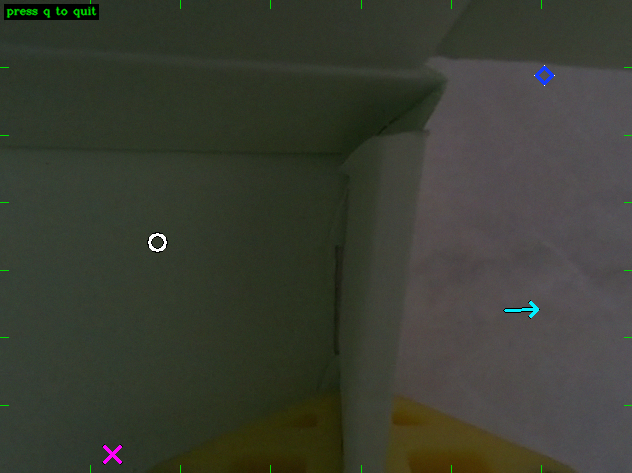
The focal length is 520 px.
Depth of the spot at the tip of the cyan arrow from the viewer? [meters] roughly 0.105 m
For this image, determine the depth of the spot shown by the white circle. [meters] roughly 0.085 m
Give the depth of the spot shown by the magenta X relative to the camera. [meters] roughly 0.088 m
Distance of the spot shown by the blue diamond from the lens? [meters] roughly 0.101 m
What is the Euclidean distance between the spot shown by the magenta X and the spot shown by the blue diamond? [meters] roughly 0.107 m
